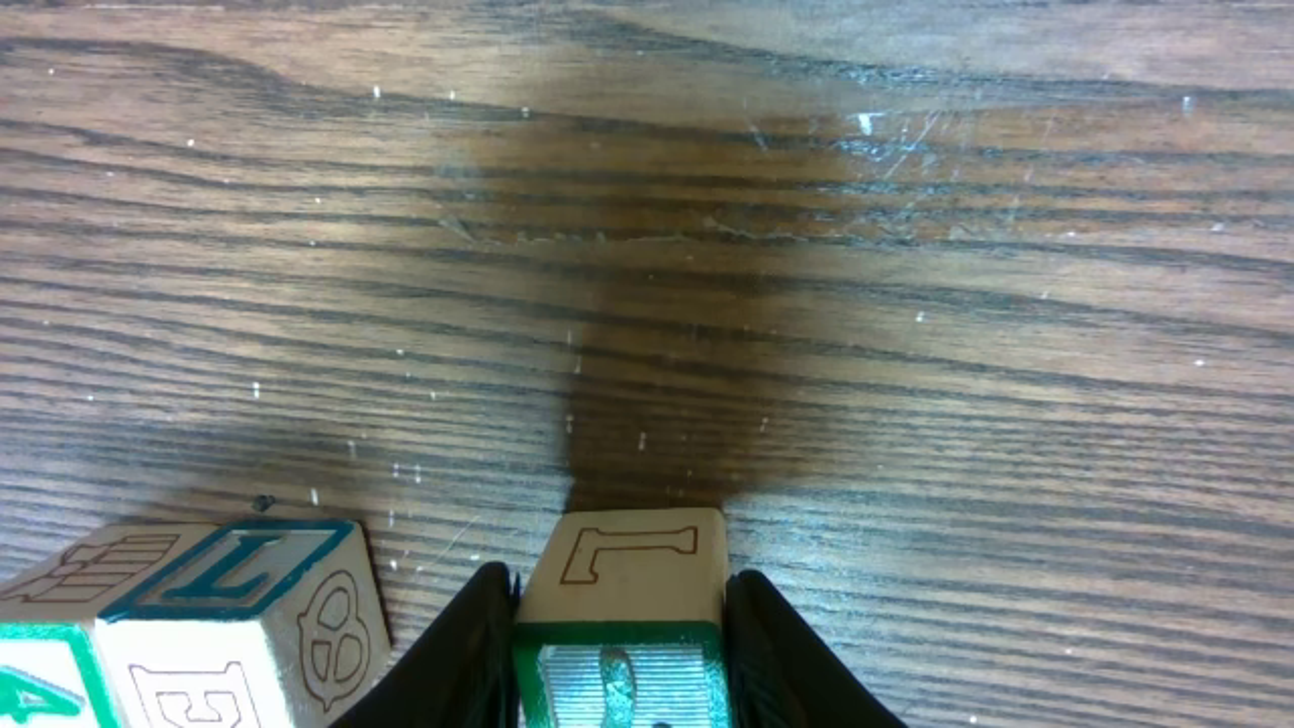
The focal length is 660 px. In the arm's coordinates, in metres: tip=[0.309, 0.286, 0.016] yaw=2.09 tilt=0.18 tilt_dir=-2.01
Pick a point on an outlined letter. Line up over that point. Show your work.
Outlined letter: pixel (629, 551)
Going straight down, the gripper lands at: (639, 602)
Error right in the picture ~ -0.002 m
Error up in the picture ~ 0.004 m
Picture right, in the arm's axes = (cos(yaw), sin(yaw)) = (cos(2.09), sin(2.09)) = (-0.496, 0.868)
Picture up, in the arm's axes = (-sin(yaw), cos(yaw)) = (-0.868, -0.496)
Move = error right * picture right + error up * picture up = -0.002 * (-0.496, 0.868) + 0.004 * (-0.868, -0.496) = (-0.002, -0.004) m
Target = tip + move = (0.309, 0.286) + (-0.002, -0.004) = (0.307, 0.282) m
Distance to move = sqrt((-0.002)**2 + (-0.004)**2) = 0.004 m
Lined up already (within 0.02 m)? 0.004 < 0.02, so yes
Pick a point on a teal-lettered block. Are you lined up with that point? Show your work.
Teal-lettered block: pixel (225, 589)
Going straight down, the gripper lands at: (639, 602)
Error right in the picture ~ -0.068 m
Error up in the picture ~ -0.006 m
Picture right, in the arm's axes = (cos(yaw), sin(yaw)) = (cos(2.09), sin(2.09)) = (-0.496, 0.868)
Picture up, in the arm's axes = (-sin(yaw), cos(yaw)) = (-0.868, -0.496)
Move = error right * picture right + error up * picture up = -0.068 * (-0.496, 0.868) + (-0.006) * (-0.868, -0.496) = (0.039, -0.056) m
Target = tip + move = (0.309, 0.286) + (0.039, -0.056) = (0.348, 0.230) m
Distance to move = sqrt(0.039**2 + (-0.056)**2) = 0.068 m
Lined up (within 0.02 m)? 0.068 >= 0.02, so no
